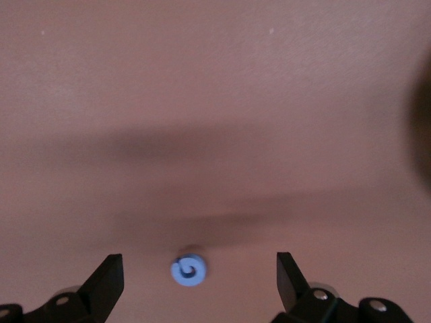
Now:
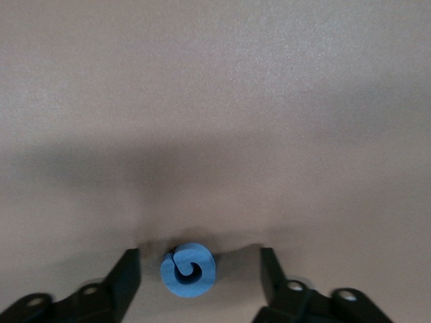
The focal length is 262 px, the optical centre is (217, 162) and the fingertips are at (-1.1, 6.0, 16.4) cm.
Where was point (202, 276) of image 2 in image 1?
[196, 274]
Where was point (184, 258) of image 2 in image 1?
[185, 263]
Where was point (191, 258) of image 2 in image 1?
[190, 263]
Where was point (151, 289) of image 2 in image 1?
[164, 278]
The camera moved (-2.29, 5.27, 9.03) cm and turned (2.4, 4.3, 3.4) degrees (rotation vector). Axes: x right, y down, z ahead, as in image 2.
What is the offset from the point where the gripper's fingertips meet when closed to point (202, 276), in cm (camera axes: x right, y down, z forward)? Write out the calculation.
Match in image 1: (196, 274)
Lens distortion: small
With the camera's turn undone = (196, 274) rotated by (-2.4, -4.3, -3.4) degrees = (183, 290)
Shift in x = 183 − 202 = -19 px
Pixels from centre = 183 − 217 = -34 px
Depth = (focal length × move right − pixels from centre × move ahead) ÷ shift = (262 × (-2.29) − (-34) × 9.03) ÷ (-19) = (-599.98 − (-307.02)) ÷ (-19) = -292.96 ÷ (-19) = 15.4 cm
Right of the camera = (x − centre x) × depth ÷ focal length = (202 − 217) × 15.4 ÷ 262 = -0.9 cm
Down from the camera = (y − centre y) × depth ÷ focal length = (276 − 162) × 15.4 ÷ 262 = 6.7 cm
Offset = (right, down, depth) − fingertips = (-0.9, 6.7, 15.4) − (-1.1, 6.0, 16.4) = (0.2, 0.7, -1.0) cm
Between the fingers? yes
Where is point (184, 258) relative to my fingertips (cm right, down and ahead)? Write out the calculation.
Match in image 1: (185, 263)
Lens distortion: small
With the camera's turn undone = (185, 263) rotated by (-2.4, -4.3, -3.4) degrees = (171, 279)
Shift in y = 279 − 258 = 21 px
Pixels from centre = 279 − 162 = 117 px
Depth = (focal length × move down − pixels from centre × move ahead) ÷ shift = (262 × 5.27 − 117 × 9.03) ÷ 21 = (1380.74 − 1056.51) ÷ 21 = 324.23 ÷ 21 = 15.4 cm
Right of the camera = (x − centre x) × depth ÷ focal length = (184 − 217) × 15.4 ÷ 262 = -1.9 cm
Down from the camera = (y − centre y) × depth ÷ focal length = (258 − 162) × 15.4 ÷ 262 = 5.6 cm
Offset = (right, down, depth) − fingertips = (-1.9, 5.6, 15.4) − (-1.1, 6.0, 16.4) = (-0.8, -0.4, -1.0) cm
Between the fingers? yes
